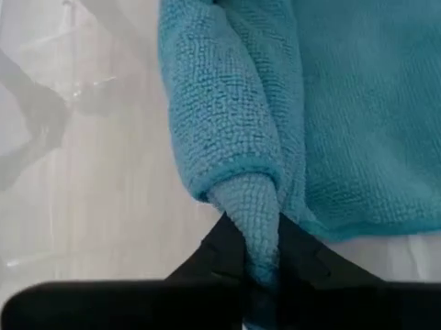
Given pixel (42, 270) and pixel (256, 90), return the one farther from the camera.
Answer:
pixel (42, 270)
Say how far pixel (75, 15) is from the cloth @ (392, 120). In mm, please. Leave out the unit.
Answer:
225
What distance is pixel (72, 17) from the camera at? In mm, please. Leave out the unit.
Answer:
223
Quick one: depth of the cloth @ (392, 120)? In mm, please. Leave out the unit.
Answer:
125
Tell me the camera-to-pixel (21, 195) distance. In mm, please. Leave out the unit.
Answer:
197
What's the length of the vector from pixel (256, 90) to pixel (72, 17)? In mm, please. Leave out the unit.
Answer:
192
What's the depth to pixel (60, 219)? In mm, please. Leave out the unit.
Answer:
180
